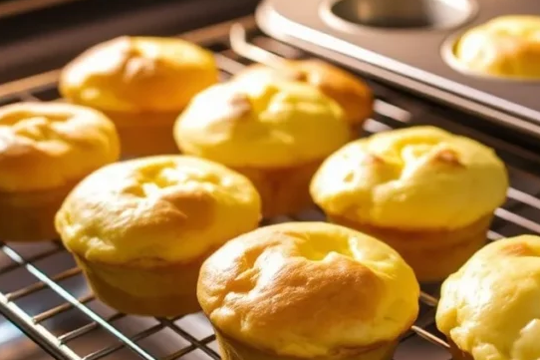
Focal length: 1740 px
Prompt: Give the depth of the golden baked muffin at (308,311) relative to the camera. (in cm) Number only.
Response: 53.7

